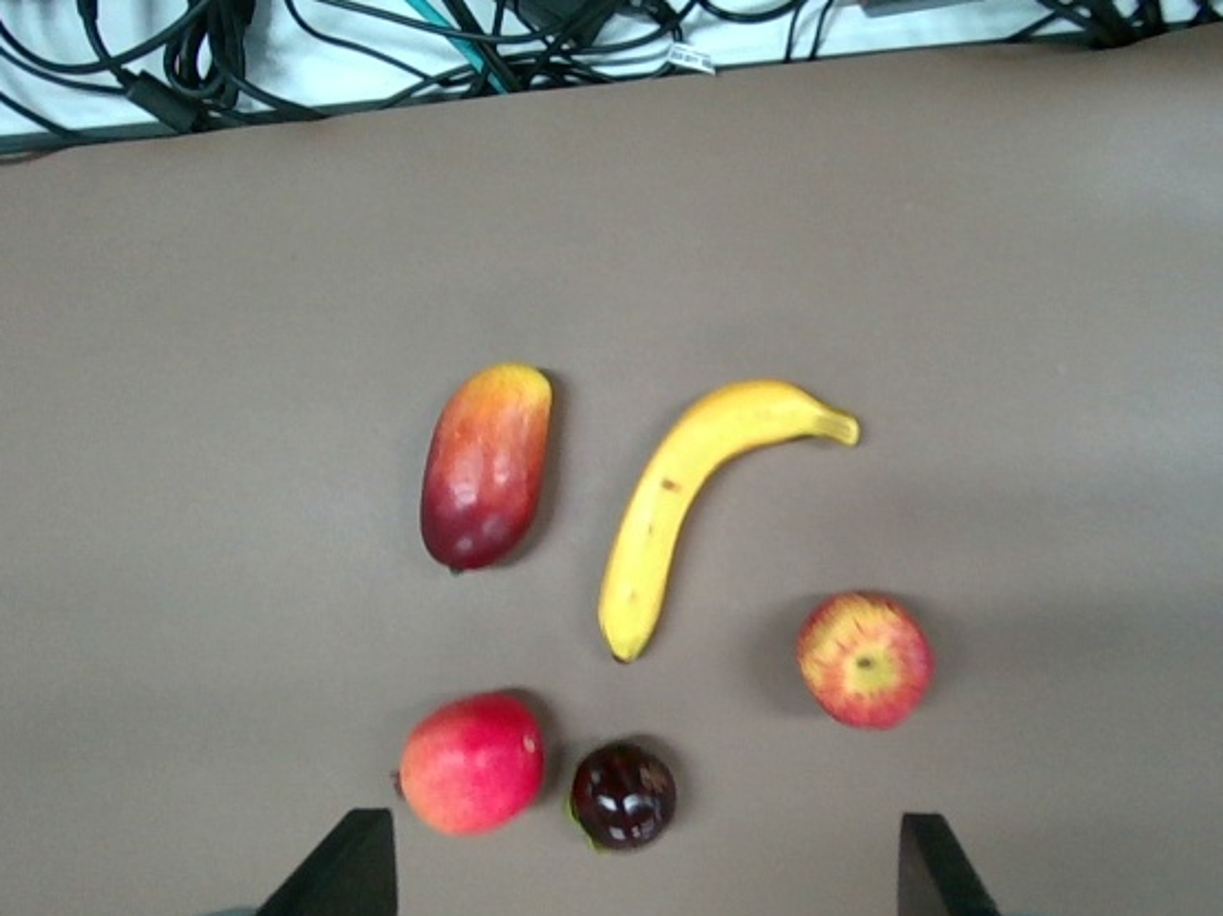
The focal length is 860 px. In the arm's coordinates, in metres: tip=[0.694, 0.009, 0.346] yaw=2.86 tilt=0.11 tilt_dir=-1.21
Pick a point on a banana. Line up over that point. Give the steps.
Banana: at (740, 418)
Where the gripper would land: (725, 637)
Error right in the image ~ 0.013 m
Error up in the image ~ 0.127 m
Image right, in the arm's axes = (cos(yaw), sin(yaw)) = (cos(2.86), sin(2.86)) = (-0.961, 0.278)
Image up, in the arm's axes = (-sin(yaw), cos(yaw)) = (-0.278, -0.961)
Move = error right * image right + error up * image up = 0.013 * (-0.961, 0.278) + 0.127 * (-0.278, -0.961) = (-0.048, -0.118) m
Target = tip + move = (0.694, 0.009) + (-0.048, -0.118) = (0.646, -0.109) m
Distance to move = sqrt((-0.048)**2 + (-0.118)**2) = 0.127 m
Lined up before the move (within 0.02 m)? 0.127 >= 0.02, so no
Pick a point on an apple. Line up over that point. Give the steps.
Apple: at (862, 650)
Where the gripper would land: (725, 637)
Error right in the image ~ 0.074 m
Error up in the image ~ 0.001 m
Image right, in the arm's axes = (cos(yaw), sin(yaw)) = (cos(2.86), sin(2.86)) = (-0.961, 0.278)
Image up, in the arm's axes = (-sin(yaw), cos(yaw)) = (-0.278, -0.961)
Move = error right * image right + error up * image up = 0.074 * (-0.961, 0.278) + 0.001 * (-0.278, -0.961) = (-0.071, 0.020) m
Target = tip + move = (0.694, 0.009) + (-0.071, 0.020) = (0.623, 0.029) m
Distance to move = sqrt((-0.071)**2 + 0.020**2) = 0.074 m
Lined up before the move (within 0.02 m)? 0.074 >= 0.02, so no
